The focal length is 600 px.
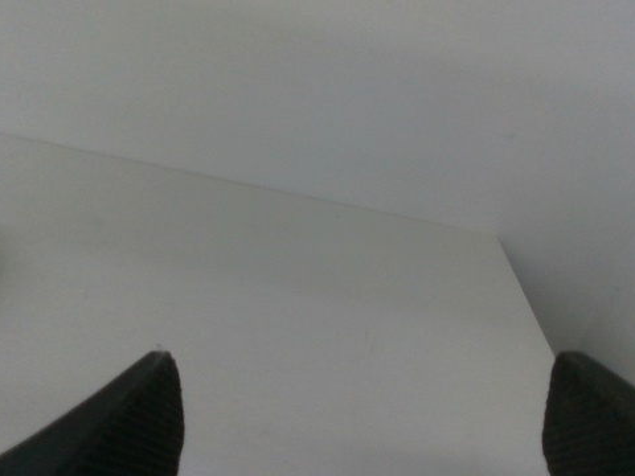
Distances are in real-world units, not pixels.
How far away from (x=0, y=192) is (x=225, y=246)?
0.195m

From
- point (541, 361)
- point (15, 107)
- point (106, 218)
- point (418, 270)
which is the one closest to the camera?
point (541, 361)

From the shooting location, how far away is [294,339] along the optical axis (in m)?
0.416

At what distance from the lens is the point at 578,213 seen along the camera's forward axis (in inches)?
25.46

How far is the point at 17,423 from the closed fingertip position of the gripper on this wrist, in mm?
254

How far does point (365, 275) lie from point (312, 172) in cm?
15.9

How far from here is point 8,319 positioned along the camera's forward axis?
37.3cm

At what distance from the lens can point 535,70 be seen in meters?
0.578

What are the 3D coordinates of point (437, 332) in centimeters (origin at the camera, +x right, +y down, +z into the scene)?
(9.3, 7.4, 46.4)

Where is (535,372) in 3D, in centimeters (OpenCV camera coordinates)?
(16.2, 10.0, 44.3)

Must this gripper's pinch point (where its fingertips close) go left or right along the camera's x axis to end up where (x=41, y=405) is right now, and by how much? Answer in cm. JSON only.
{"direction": "left", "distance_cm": 15.5}

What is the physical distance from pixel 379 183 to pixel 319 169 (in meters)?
0.065

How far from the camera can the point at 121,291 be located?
42.5cm

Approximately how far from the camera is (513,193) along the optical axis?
2.093 feet

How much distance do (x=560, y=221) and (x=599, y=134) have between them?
0.331ft

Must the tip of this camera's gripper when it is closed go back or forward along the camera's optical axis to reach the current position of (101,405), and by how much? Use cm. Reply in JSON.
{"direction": "back", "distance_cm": 2.5}

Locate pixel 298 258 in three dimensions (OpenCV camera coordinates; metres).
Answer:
(-0.017, 0.018, 0.521)

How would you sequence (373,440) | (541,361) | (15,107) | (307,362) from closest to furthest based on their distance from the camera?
1. (373,440)
2. (307,362)
3. (541,361)
4. (15,107)

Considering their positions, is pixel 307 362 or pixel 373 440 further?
pixel 307 362

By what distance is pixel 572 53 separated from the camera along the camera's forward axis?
570mm

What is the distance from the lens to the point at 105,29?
0.571 meters

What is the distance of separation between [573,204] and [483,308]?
0.688 ft

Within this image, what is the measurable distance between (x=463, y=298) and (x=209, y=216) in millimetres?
241

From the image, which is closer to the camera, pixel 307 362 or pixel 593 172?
pixel 307 362

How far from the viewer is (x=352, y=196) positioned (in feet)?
2.112

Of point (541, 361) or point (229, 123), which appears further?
point (229, 123)

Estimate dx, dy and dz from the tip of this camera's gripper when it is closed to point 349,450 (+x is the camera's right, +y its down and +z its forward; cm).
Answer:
(1.0, 8.7, 21.9)
